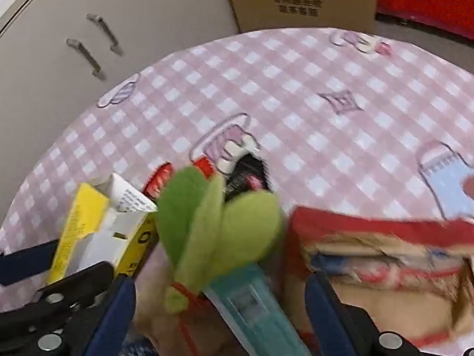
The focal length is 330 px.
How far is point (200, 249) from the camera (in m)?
0.157
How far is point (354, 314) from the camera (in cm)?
8.8
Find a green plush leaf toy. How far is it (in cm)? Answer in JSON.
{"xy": [208, 239], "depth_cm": 15.7}
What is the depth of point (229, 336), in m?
0.172
